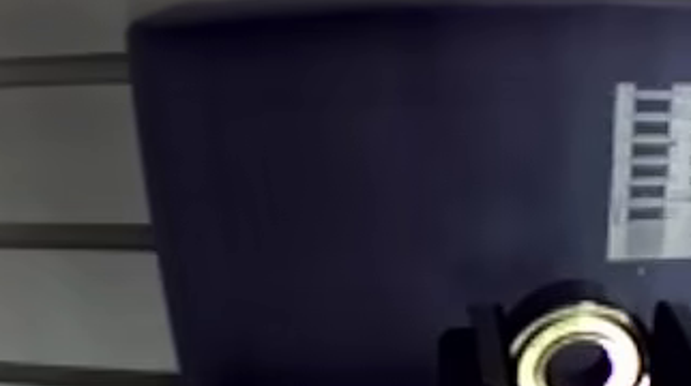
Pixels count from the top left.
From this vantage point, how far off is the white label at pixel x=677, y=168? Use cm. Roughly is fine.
21
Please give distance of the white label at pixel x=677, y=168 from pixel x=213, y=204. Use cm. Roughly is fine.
12
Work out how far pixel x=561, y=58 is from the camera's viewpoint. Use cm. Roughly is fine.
20
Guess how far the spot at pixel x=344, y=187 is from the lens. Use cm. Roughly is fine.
22
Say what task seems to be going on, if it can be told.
Unclear, perhaps approaching or inspecting an object
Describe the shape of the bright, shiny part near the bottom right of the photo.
It is a round ring with a dark opening in the middle.
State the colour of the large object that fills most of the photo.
It is a dark navy blue.
